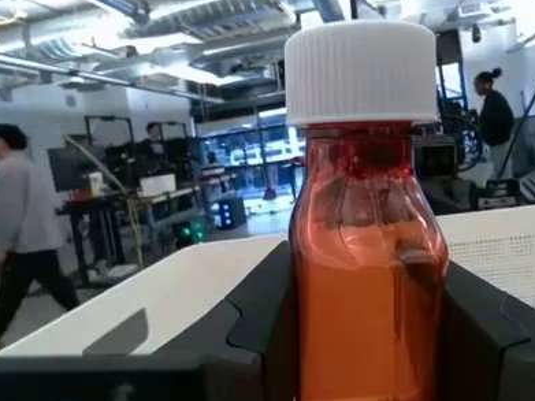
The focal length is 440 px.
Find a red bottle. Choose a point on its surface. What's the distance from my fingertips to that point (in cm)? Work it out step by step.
Where the fingertips would meet: at (345, 254), depth: about 11.0 cm
Red bottle: at (370, 248), depth: about 7.9 cm
Forward = object depth - fingertip depth = 7.9 - 11.0 = -3.1 cm
Right of the fingertips: about 0.1 cm
Down from the fingertips: about -0.6 cm
Straight-line distance = sqrt(forward^2 + right^2 + down^2) = sqrt((-3.1)^2 + 0.1^2 + (-0.6)^2) = 3.2 cm
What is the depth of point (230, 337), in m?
0.06
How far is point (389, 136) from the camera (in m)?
0.08
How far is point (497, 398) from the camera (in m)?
0.06
